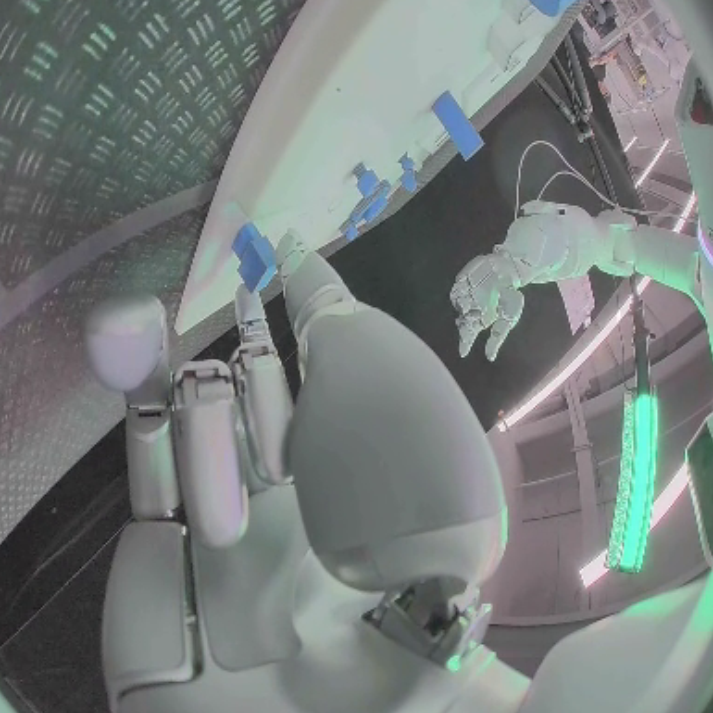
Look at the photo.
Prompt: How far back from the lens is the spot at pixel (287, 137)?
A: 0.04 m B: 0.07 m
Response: B

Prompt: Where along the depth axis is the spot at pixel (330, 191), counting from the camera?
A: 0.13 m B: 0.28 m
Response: A

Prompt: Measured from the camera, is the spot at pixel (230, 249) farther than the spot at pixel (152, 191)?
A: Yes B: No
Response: A

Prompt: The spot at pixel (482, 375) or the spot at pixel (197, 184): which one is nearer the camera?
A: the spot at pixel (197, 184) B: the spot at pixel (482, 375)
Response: A

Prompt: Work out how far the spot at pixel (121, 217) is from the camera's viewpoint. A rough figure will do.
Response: 0.05 m

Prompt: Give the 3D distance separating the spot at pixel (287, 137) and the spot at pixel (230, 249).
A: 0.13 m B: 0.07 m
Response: B

